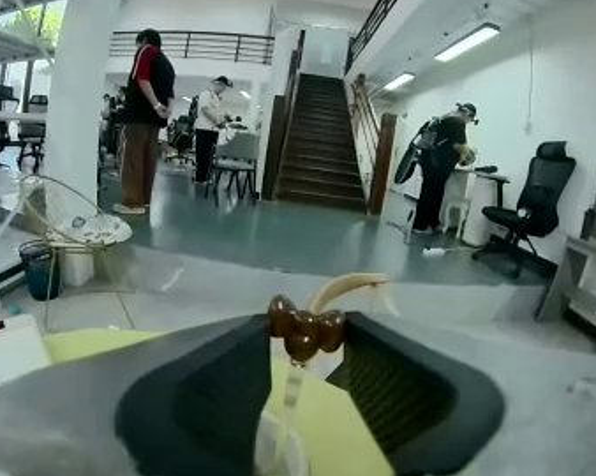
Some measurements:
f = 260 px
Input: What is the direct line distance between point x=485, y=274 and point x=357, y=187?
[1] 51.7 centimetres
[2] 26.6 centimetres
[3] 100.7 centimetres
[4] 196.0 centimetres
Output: 4
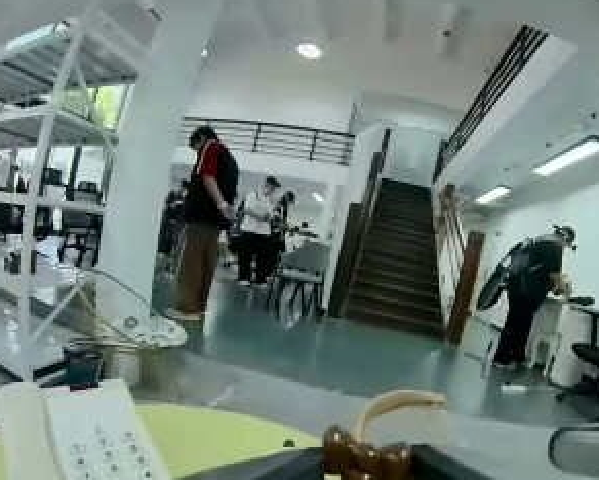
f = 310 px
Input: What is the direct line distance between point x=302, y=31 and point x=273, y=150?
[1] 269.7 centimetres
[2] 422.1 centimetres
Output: 1
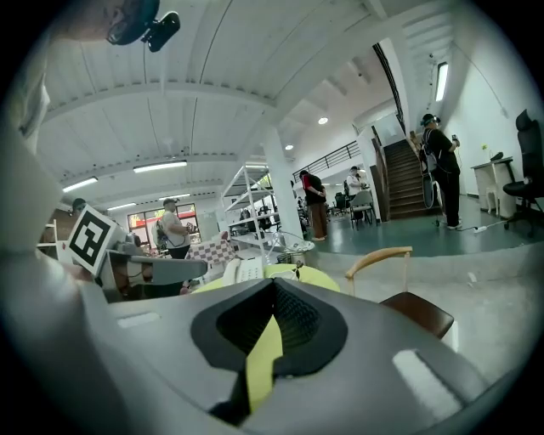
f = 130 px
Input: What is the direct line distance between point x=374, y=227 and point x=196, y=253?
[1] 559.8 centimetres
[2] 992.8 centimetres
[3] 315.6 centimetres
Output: 3
